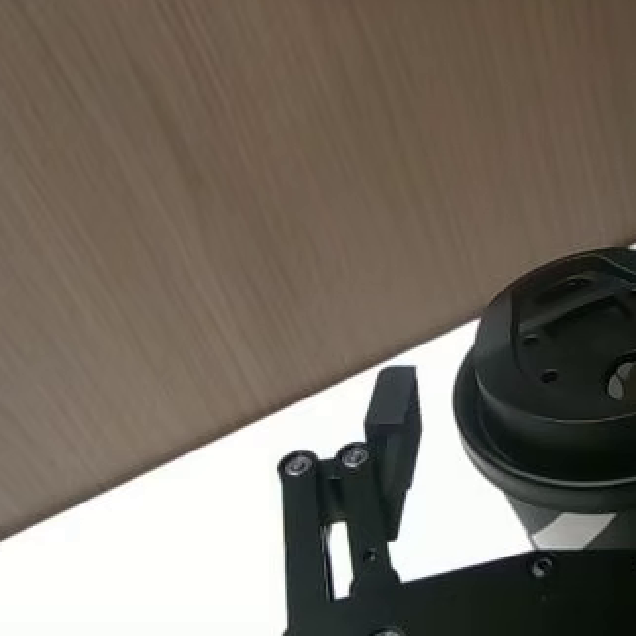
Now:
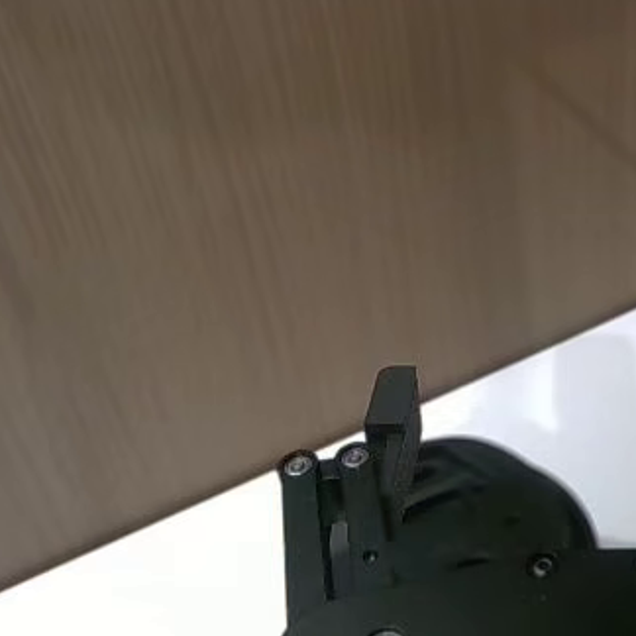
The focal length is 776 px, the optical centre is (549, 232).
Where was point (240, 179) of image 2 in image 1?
[378, 42]
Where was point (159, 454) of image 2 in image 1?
[328, 322]
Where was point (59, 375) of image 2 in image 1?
[232, 243]
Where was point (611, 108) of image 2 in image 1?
out of view
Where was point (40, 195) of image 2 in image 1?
[197, 64]
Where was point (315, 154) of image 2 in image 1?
[448, 12]
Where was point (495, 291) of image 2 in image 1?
out of view
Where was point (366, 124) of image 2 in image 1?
out of view
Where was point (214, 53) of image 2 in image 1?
out of view
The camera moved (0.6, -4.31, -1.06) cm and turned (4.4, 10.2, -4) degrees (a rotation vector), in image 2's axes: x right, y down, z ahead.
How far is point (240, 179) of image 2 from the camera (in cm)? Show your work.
In image 1: (378, 42)
Lens distortion: small
With the camera's turn undone = (378, 42) rotated by (-4.4, -10.2, 4) degrees = (242, 79)
Parallax in y = 79 - 179 = -100 px
Pixels from centre = 79 - 232 = -153 px
Depth = (focal length × move down - pixels from centre × move ahead) / parallax = (776 × (-4.31) - (-153) × (-1.06)) / (-100) = (-3344.56 - 162.18) / (-100) = -3506.74 / (-100) = 35.1 cm
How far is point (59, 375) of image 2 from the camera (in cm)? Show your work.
In image 1: (232, 243)
Lens distortion: too large to triangulate
Depth ≈ 32.8 cm
